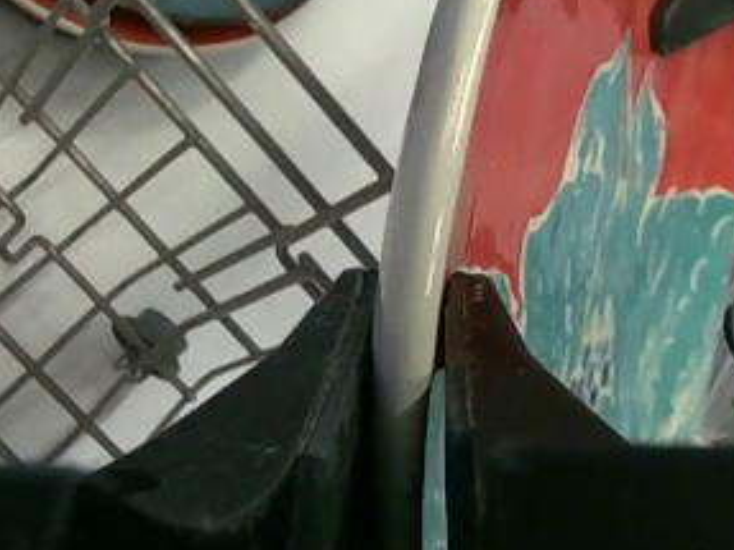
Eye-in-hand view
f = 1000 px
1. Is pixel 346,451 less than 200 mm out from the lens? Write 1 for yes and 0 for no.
1
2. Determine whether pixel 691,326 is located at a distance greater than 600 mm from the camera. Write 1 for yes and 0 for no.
0
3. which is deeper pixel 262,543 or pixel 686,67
pixel 686,67
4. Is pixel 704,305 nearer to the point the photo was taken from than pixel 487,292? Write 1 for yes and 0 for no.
0
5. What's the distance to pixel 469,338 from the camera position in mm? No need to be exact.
113
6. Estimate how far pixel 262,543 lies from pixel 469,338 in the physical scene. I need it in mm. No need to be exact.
54
